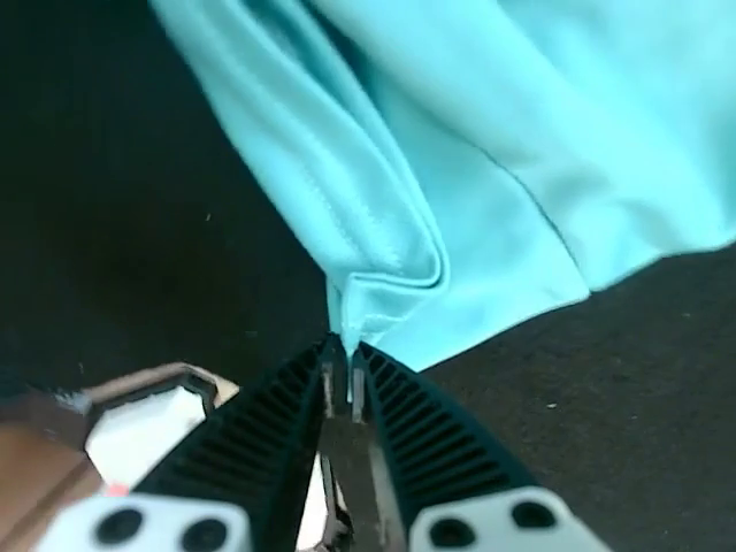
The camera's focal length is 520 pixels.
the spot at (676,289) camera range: 158 millimeters.
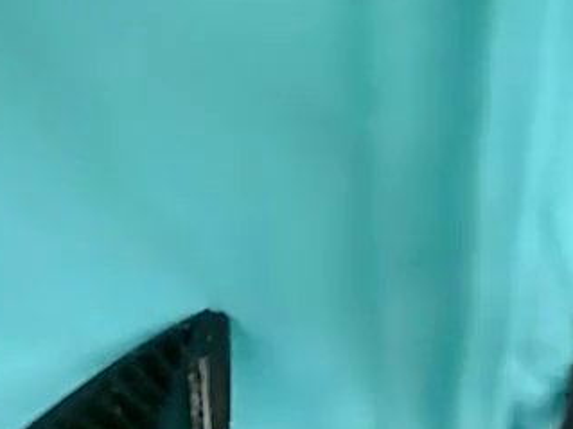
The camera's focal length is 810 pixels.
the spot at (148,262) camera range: 133 millimeters.
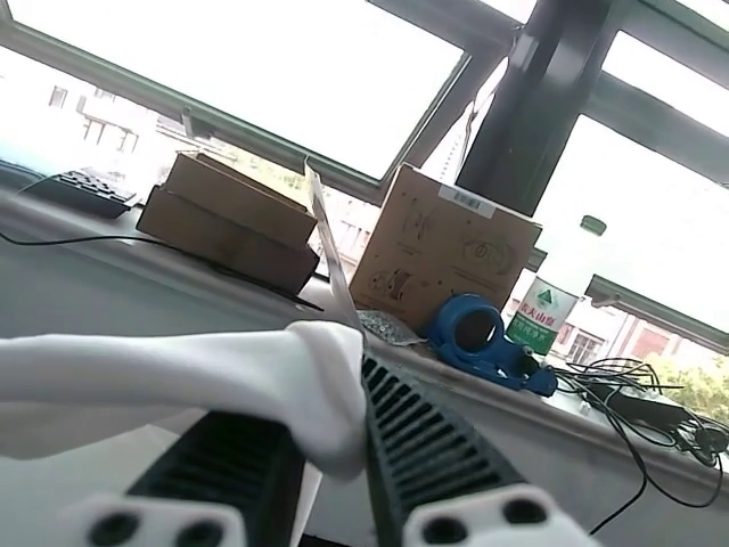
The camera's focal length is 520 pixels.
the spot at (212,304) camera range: 545 millimeters.
